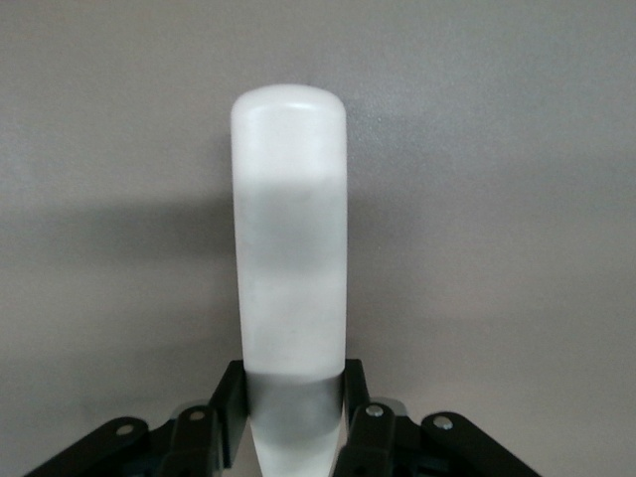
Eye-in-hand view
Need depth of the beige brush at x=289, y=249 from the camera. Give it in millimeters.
122
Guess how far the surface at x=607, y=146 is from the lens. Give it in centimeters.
17.3
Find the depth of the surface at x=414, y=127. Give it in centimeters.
17.1
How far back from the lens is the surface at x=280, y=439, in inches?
5.4
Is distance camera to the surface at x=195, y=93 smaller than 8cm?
no
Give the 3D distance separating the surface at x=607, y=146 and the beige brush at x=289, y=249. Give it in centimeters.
15.6
